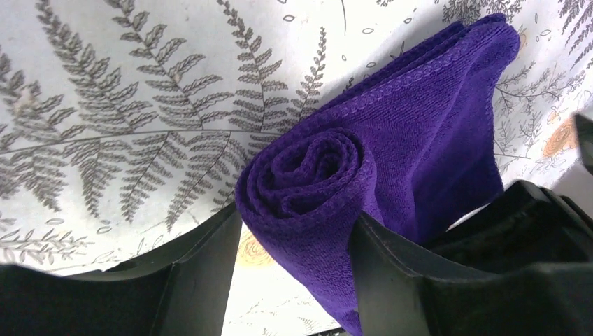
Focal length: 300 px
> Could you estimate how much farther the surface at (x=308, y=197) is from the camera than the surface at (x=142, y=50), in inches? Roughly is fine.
1 in
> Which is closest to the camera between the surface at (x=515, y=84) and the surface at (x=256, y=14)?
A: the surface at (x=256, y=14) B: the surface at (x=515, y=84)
A
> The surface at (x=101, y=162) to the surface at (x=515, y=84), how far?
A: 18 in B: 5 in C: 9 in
C
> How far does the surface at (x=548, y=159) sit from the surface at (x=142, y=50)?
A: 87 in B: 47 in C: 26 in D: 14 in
D
